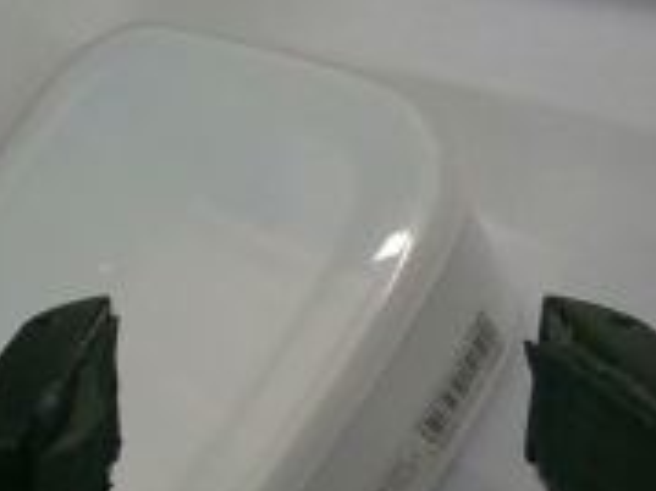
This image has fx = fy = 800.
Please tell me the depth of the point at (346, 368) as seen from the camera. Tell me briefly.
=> Somewhere near 12.6 centimeters.
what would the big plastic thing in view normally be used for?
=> It's normally used for storing things, such as food.
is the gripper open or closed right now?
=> The gripper is open, with a wide gap between its two fingers.
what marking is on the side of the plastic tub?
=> a black striped barcode
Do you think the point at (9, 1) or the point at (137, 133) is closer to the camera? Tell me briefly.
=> The point at (137, 133), it seems.
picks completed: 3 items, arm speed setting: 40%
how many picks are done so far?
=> 3 items
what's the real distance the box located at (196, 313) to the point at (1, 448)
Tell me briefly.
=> I get 7.7 centimeters.
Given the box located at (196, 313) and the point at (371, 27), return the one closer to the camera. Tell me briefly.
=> I'd say the box located at (196, 313).
